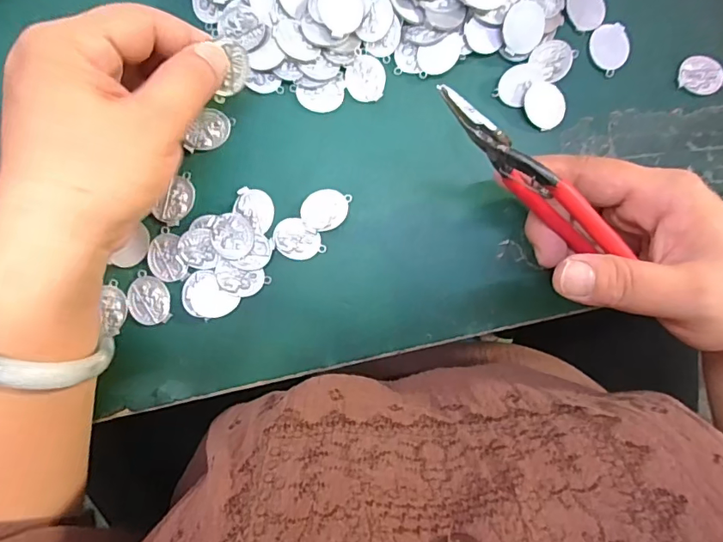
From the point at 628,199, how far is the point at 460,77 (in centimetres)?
11.1

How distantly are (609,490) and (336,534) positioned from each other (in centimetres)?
8.6

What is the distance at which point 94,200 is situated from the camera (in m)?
0.170

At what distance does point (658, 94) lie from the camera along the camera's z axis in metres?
0.271

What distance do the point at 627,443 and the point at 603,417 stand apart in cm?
1.8

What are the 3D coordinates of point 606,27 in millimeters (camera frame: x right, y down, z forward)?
(134, -134, 265)

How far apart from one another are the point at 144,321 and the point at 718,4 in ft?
1.176

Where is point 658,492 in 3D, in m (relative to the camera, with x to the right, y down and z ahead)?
(0.091, 0.068, 0.152)

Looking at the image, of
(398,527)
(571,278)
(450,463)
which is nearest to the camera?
(398,527)

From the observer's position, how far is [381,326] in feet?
0.873

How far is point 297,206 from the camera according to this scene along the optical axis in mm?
264

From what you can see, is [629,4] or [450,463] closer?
[450,463]

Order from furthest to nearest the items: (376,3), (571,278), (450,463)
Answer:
1. (376,3)
2. (571,278)
3. (450,463)

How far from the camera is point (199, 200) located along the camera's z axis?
26.0cm

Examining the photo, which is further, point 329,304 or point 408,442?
point 329,304

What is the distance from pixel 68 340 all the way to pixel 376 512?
13.5cm

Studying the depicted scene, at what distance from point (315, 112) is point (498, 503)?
20.4cm

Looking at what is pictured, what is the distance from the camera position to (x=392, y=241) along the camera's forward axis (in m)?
0.264

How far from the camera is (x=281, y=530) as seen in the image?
0.491 feet

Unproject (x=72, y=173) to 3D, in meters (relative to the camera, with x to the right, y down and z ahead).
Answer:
(-0.099, -0.034, 0.168)

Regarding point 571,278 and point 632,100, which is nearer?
point 571,278

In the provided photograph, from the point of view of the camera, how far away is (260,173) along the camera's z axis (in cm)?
26.3

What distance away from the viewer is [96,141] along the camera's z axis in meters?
0.169
